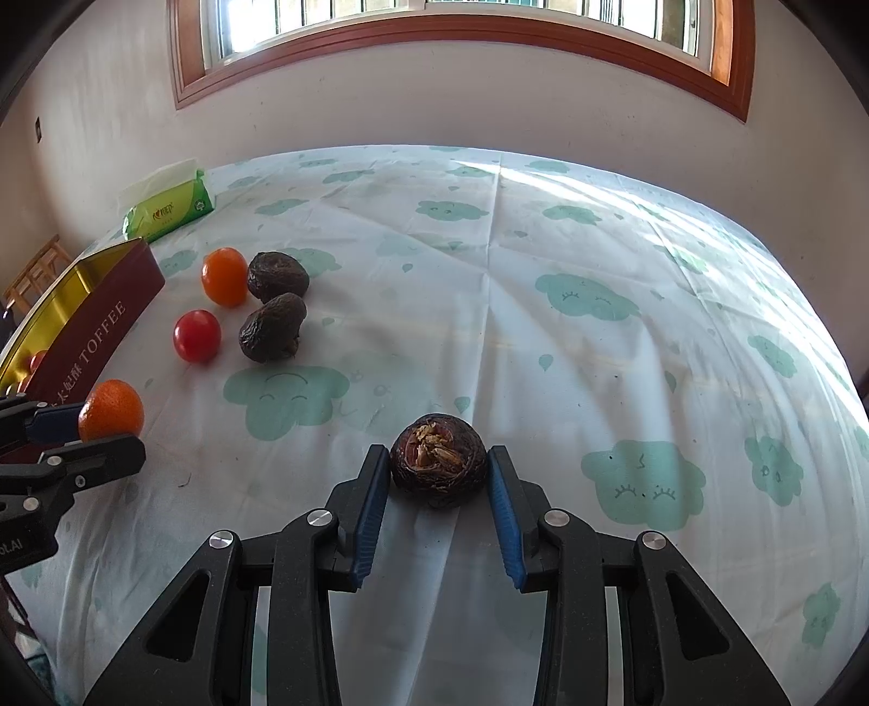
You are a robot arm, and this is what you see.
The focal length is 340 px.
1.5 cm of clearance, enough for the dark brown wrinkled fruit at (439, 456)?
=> No.
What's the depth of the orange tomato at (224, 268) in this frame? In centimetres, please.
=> 17.3 cm.
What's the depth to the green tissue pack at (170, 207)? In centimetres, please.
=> 28.5 cm.
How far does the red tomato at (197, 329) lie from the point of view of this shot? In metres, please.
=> 0.148 m.
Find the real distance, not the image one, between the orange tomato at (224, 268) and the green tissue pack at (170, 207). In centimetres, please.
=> 26.9 cm.
